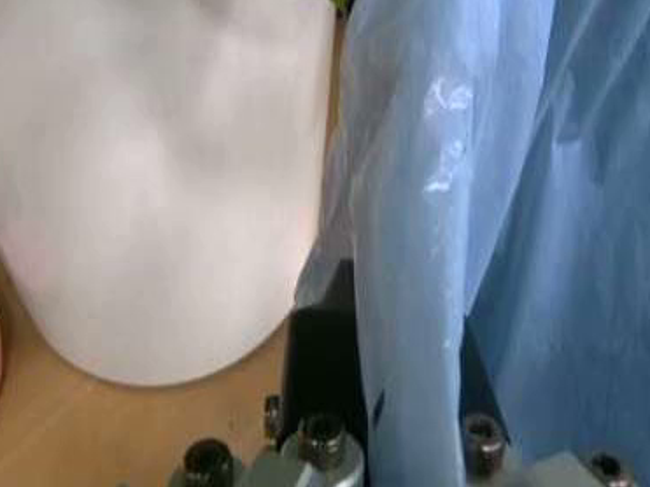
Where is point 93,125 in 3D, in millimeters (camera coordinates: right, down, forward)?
(-154, -59, 383)

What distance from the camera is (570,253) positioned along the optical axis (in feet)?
0.688

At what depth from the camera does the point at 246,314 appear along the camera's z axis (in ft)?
1.794

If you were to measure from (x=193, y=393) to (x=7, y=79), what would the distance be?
0.292 meters

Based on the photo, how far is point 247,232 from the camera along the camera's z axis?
49.0 cm

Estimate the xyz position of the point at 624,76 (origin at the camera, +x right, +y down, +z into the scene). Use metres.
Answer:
(0.096, -0.040, 0.184)

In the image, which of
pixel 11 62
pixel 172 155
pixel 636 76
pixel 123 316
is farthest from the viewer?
pixel 123 316

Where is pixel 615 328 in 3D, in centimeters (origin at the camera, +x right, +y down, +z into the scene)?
(11.1, 2.5, 21.7)

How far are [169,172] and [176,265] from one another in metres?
0.077

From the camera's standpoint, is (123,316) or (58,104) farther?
(123,316)

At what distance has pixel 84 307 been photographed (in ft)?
1.648

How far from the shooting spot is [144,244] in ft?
1.482

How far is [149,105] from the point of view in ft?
1.253

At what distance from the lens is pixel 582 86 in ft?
0.613

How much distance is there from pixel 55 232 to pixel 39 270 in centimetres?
6.2

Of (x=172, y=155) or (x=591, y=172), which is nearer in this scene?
(x=591, y=172)

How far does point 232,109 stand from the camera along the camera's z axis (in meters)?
0.411

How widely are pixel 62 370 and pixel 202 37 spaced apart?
0.349 meters

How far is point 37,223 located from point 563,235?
1.303 feet

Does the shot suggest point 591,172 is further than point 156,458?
No

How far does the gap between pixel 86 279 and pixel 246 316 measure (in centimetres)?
14.7

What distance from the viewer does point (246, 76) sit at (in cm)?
40.3

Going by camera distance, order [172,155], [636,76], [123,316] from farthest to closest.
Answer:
[123,316] > [172,155] > [636,76]
